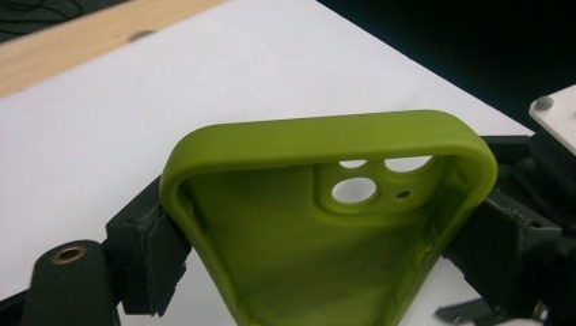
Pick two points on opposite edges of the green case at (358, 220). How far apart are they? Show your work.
Physical span ~ 7.3 cm
Edge pixels: (185, 233), (469, 213)
Apparent span = sqrt((469 - 185)**2 + (233 - 213)**2) = 285 px
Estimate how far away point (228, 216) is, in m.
0.08
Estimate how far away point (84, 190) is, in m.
0.23
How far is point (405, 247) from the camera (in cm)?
9.4
